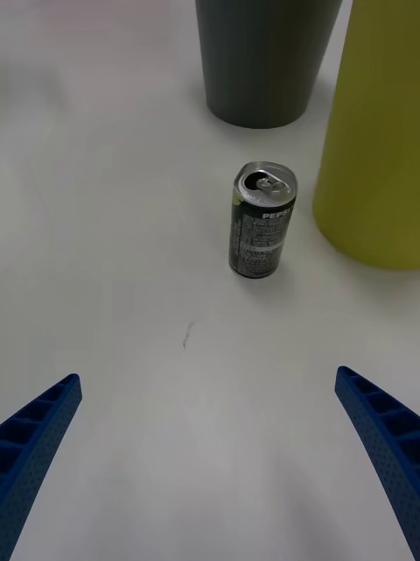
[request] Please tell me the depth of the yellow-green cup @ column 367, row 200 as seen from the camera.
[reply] ~298 mm
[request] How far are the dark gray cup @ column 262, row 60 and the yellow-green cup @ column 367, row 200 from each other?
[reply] ~235 mm
